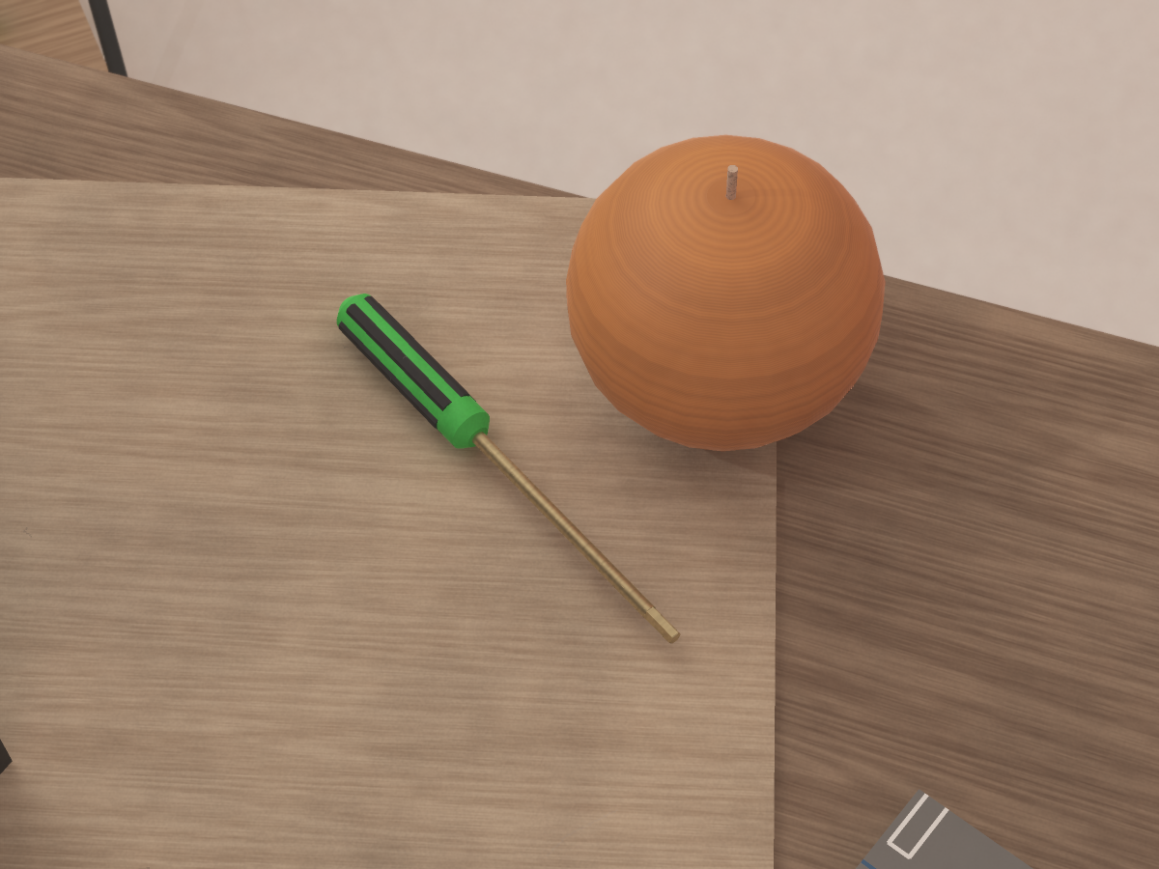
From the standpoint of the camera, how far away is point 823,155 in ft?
5.700

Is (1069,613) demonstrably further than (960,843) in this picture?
Yes

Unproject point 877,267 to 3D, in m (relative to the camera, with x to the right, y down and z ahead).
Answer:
(0.077, -0.043, 0.530)

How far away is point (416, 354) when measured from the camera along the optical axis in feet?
1.866

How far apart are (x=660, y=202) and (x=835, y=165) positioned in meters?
1.241

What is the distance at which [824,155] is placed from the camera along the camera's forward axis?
5.700 feet

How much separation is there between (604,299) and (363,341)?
0.284 ft

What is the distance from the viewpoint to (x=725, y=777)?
1.670 feet

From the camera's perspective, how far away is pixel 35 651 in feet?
1.747

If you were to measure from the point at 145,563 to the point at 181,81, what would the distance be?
4.326 ft

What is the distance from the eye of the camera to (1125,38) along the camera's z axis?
1811 mm

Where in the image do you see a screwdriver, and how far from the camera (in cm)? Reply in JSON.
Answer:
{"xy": [466, 425], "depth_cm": 55.6}

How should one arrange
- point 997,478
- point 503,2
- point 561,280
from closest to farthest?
point 997,478
point 561,280
point 503,2

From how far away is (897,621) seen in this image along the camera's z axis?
0.536 m

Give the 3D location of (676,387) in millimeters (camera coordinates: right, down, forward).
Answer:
(24, -12, 517)

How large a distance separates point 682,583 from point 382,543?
0.264ft

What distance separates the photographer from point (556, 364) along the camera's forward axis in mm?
582

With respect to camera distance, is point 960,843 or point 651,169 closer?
point 960,843
